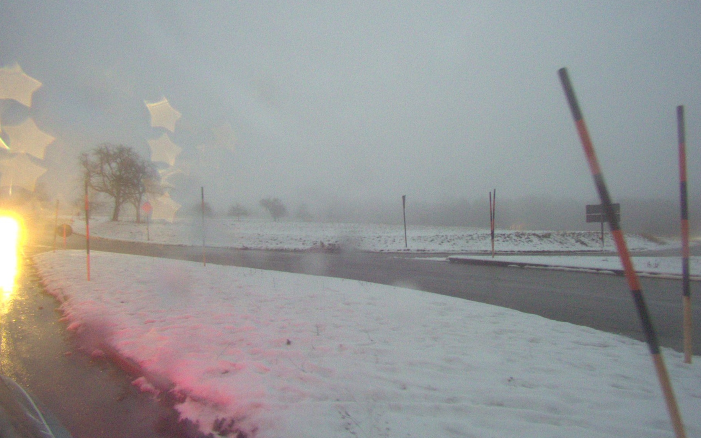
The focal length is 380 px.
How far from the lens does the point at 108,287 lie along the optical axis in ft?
24.9

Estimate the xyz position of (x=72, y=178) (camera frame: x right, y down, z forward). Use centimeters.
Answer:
(-3047, -436, 4096)

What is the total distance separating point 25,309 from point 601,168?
8689mm

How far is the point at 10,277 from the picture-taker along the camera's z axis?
10624 millimetres

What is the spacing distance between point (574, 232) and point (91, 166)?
5024 cm

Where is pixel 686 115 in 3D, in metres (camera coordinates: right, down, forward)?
(2.87, -0.86, 3.35)

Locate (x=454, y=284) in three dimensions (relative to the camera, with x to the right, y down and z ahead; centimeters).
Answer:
(234, 144, 867)

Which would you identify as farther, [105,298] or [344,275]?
[344,275]

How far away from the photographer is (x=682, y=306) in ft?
21.6

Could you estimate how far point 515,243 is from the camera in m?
24.7

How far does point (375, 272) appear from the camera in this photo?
10533mm

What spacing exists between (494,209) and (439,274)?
13.7 feet

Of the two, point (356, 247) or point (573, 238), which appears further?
point (573, 238)

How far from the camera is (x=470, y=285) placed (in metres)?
8.52

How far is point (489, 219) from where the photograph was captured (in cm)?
1346

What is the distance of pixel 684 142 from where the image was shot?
345 centimetres

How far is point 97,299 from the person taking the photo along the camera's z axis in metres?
7.06

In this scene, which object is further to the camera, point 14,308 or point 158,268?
point 158,268

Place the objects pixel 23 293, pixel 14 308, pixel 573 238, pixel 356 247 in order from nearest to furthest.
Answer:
1. pixel 14 308
2. pixel 23 293
3. pixel 356 247
4. pixel 573 238

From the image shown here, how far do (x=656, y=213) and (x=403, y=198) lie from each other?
1931 centimetres

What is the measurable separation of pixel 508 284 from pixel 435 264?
4.09 meters

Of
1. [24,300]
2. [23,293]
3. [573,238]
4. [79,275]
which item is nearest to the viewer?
[24,300]

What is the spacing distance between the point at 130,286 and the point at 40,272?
6024mm
